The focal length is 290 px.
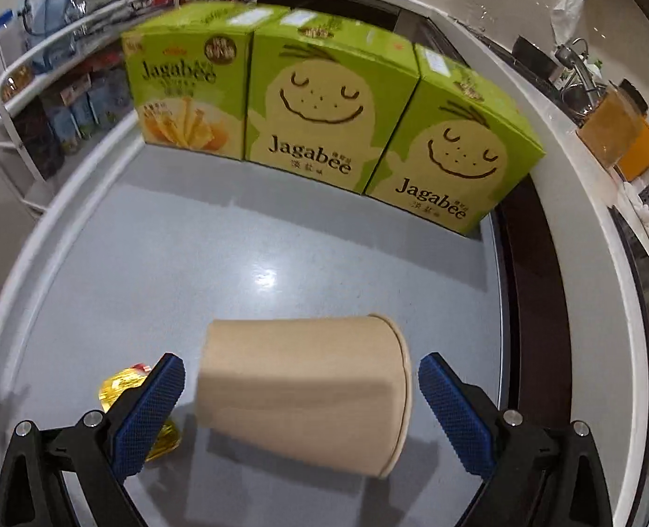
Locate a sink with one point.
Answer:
(580,99)

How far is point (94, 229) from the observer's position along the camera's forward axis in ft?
0.548

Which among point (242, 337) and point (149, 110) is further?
point (149, 110)

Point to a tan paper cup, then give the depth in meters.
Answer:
[303, 394], 0.103 meters

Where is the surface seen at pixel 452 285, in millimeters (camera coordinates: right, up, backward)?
(103, -16, -215)

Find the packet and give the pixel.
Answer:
(123, 385)

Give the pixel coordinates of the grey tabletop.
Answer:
(176,254)

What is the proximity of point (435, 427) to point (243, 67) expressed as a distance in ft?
0.871

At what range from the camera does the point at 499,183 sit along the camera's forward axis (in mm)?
183

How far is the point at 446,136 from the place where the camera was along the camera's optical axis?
0.167 meters

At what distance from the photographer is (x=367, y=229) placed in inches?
8.67

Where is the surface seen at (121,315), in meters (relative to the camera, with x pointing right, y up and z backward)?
(-0.127, -0.031, -0.146)

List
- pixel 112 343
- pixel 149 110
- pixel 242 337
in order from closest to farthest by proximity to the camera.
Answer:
1. pixel 242 337
2. pixel 112 343
3. pixel 149 110

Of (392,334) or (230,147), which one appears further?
(230,147)

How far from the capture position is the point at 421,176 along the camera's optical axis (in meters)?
0.201

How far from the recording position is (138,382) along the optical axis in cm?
11.7

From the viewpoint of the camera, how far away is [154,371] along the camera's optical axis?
85 millimetres

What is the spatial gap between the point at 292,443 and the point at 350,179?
0.188m

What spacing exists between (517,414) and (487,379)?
14.1 cm

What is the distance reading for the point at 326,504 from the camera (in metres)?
0.123

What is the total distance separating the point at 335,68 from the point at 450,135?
0.277 ft
